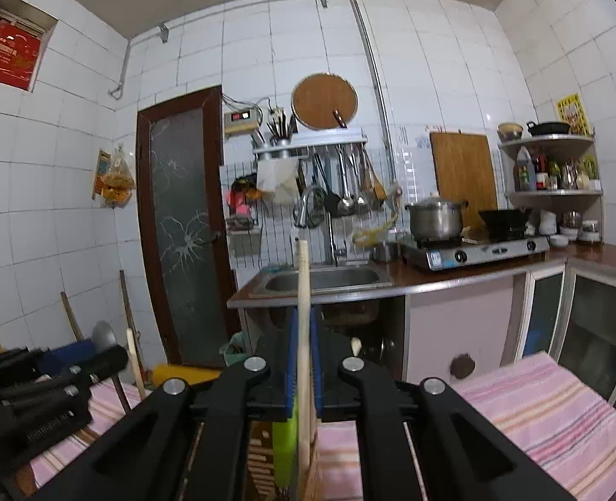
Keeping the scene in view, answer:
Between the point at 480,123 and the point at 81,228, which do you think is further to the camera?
the point at 480,123

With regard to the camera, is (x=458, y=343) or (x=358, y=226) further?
(x=358, y=226)

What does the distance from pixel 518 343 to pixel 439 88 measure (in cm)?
148.9

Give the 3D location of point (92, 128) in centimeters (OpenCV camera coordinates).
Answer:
(-142.8, -80.0, 117.0)

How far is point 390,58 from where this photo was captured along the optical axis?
4.112 ft

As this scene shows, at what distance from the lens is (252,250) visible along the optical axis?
1438mm

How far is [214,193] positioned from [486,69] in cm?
206.5

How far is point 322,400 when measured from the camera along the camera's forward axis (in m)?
0.069

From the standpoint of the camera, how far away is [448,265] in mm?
882

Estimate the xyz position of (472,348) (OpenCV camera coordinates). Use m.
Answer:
(0.711, 0.426, 0.922)

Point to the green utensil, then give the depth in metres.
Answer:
[284, 447], 0.130 metres

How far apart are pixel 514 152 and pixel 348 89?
113.2 centimetres

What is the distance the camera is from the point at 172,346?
1.596 m

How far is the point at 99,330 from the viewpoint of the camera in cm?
14.2

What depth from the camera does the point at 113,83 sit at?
126.1 cm

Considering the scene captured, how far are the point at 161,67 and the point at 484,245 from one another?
220.5cm

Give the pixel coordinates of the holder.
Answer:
(267,464)

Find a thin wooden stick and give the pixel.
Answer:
(303, 306)

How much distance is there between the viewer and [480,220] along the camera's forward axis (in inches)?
51.68

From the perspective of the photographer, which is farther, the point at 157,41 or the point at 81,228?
the point at 157,41
